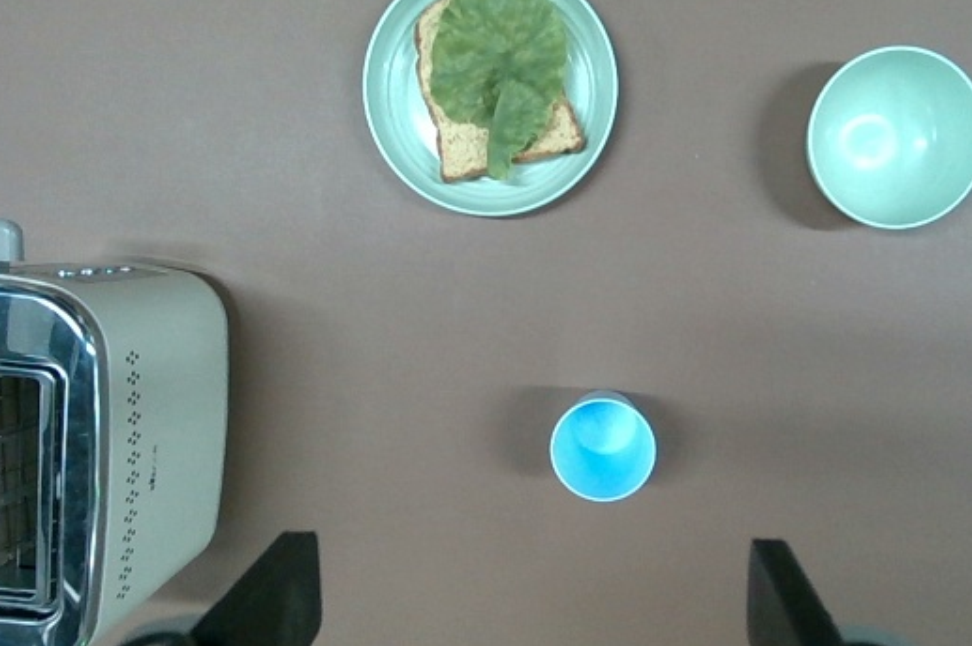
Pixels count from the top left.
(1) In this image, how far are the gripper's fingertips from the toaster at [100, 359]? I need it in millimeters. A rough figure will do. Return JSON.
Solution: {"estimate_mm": 392}
